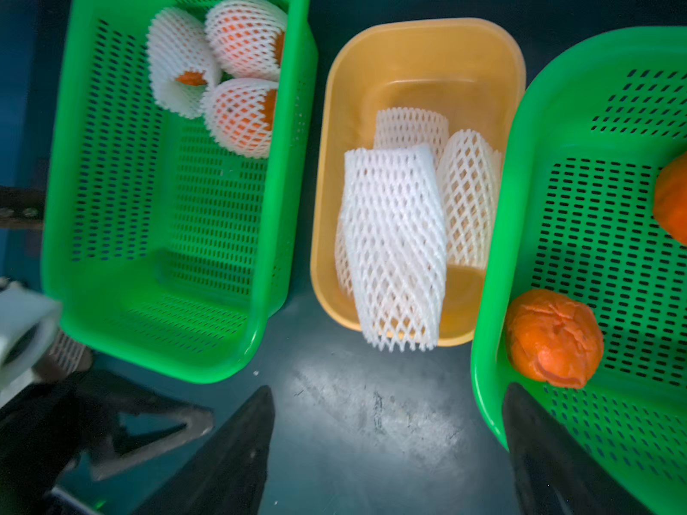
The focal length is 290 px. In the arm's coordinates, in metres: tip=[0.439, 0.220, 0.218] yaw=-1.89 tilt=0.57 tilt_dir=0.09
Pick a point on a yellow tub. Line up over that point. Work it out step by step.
Yellow tub: pixel (415, 44)
Spot straight below the gripper: (423, 326)
Error right in the image ≈ -0.011 m
Error up in the image ≈ 0.228 m
Image right, in the arm's axes = (cos(yaw), sin(yaw)) = (cos(-1.89), sin(-1.89)) = (-0.314, -0.949)
Image up, in the arm's axes = (-sin(yaw), cos(yaw)) = (0.949, -0.314)
Move = error right · image right + error up · image up = -0.011 · (-0.314, -0.949) + 0.228 · (0.949, -0.314) = (0.220, -0.061) m
New position = tip + move = (0.439, 0.220) + (0.220, -0.061) = (0.659, 0.159) m
Length of the move = √(0.220² + (-0.061)²) = 0.228 m
Already lined up (within 0.02 m)? 0.228 ≥ 0.02, so no
